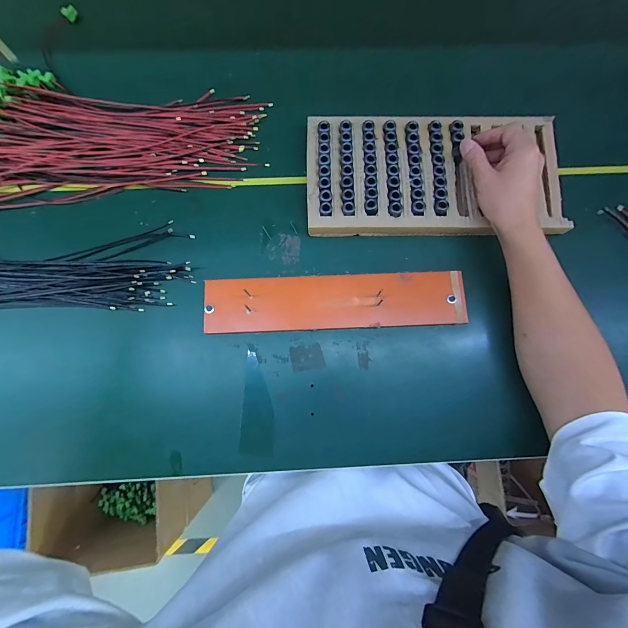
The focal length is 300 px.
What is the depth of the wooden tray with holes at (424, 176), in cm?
41.6
